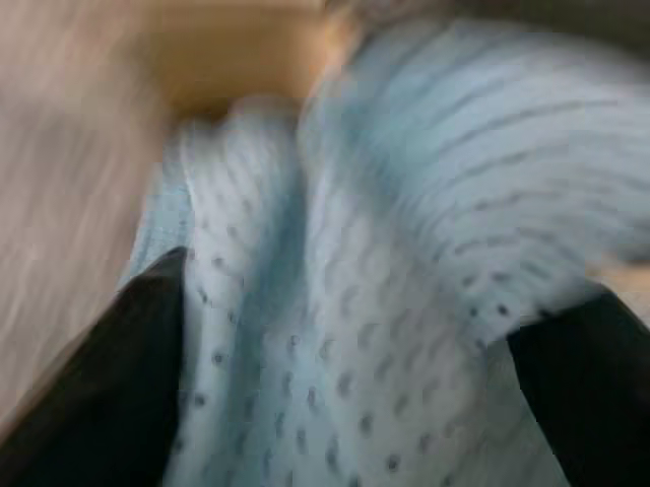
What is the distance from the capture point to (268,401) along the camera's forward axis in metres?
0.070

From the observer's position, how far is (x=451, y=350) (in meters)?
0.068

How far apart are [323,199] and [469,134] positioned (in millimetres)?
30

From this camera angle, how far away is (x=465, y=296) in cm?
7.2

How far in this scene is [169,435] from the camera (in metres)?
0.067

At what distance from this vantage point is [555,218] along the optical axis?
0.067 meters

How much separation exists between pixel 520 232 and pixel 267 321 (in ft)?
0.152

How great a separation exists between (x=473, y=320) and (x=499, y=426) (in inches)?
0.74

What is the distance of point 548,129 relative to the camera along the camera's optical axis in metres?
0.071

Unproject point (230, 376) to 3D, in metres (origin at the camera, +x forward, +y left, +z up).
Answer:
(0.070, 0.016, -0.023)

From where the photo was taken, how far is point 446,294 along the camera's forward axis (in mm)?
71

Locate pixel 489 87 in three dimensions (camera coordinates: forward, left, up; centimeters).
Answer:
(7.7, -3.1, 2.9)

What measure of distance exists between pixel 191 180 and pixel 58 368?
0.133 feet

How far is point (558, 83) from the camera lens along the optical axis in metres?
0.073

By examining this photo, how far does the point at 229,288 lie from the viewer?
72 millimetres

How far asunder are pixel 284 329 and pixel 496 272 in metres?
0.038

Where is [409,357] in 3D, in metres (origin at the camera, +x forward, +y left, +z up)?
(0.065, -0.014, -0.019)

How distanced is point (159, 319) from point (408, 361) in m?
0.039
